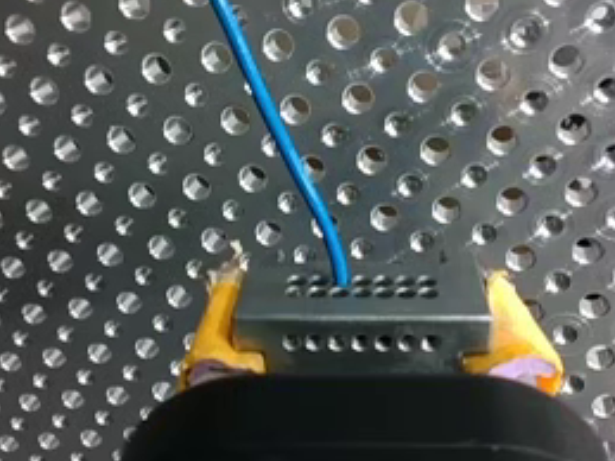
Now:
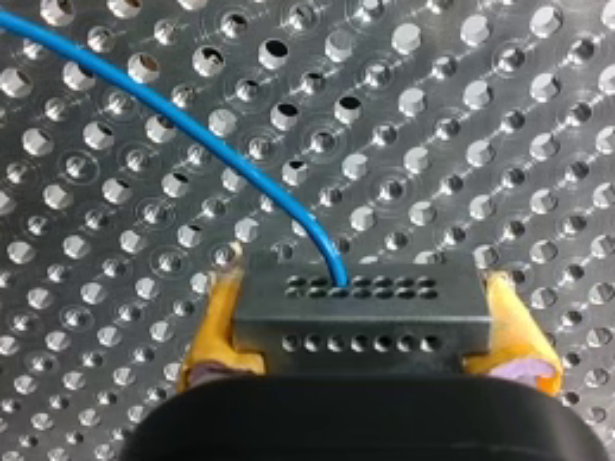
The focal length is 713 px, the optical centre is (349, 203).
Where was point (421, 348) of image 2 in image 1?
moved
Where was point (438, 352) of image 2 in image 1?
moved
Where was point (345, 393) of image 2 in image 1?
on the gripper
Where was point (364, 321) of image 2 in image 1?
moved
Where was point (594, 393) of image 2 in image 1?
out of view
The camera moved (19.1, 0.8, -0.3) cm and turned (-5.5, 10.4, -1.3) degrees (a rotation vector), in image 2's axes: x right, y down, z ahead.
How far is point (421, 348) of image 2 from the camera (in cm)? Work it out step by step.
Same point in image 1: it moved, so can't triangulate
Depth ≈ 11.6 cm
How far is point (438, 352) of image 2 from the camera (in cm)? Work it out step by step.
Same point in image 1: it moved, so can't triangulate
Depth ≈ 11.7 cm
